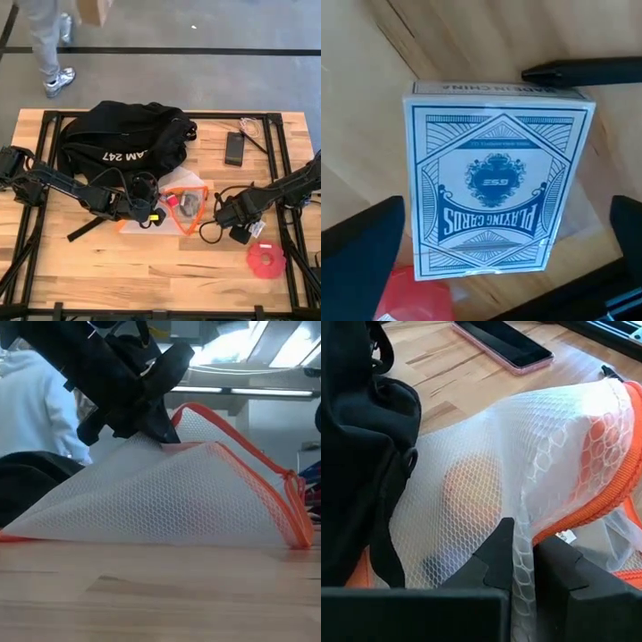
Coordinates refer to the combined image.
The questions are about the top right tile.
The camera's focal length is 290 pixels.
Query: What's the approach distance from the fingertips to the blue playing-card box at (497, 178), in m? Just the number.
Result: 0.006
